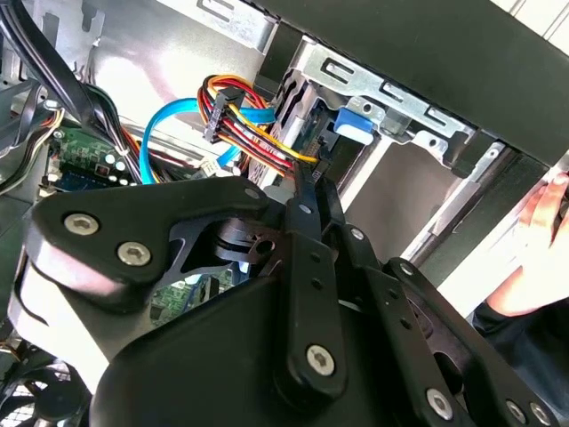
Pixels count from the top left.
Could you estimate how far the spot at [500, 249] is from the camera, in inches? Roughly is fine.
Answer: Roughly 16 in.
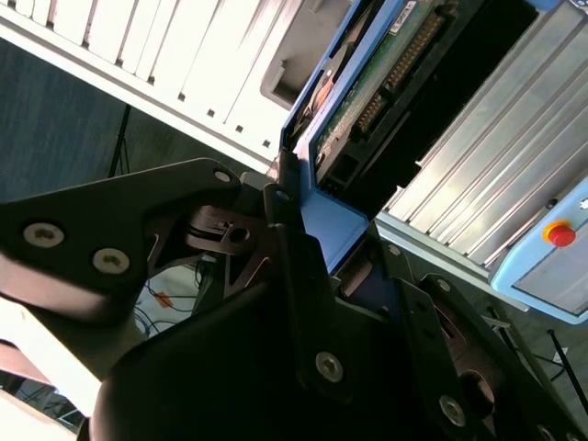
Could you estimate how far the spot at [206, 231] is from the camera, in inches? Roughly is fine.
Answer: Roughly 4 in.
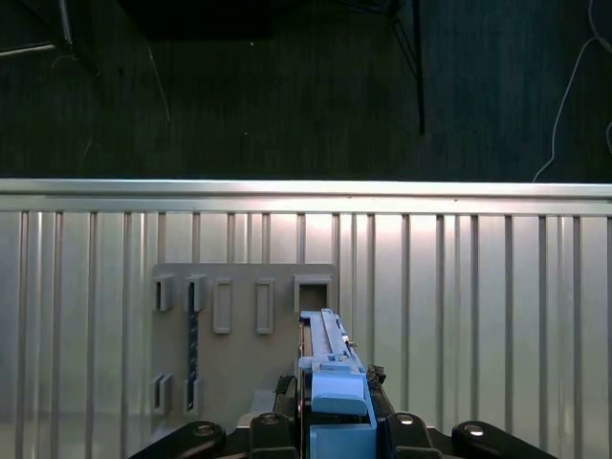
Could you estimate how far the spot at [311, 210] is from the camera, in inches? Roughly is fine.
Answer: Roughly 17 in.
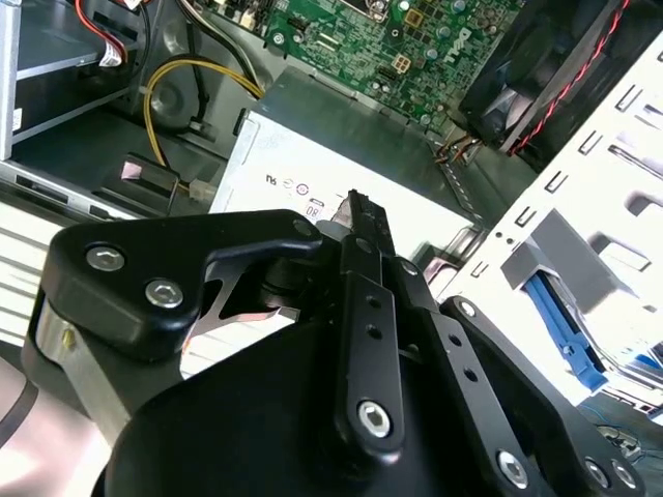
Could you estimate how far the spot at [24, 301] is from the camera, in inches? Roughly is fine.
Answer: Roughly 10 in.
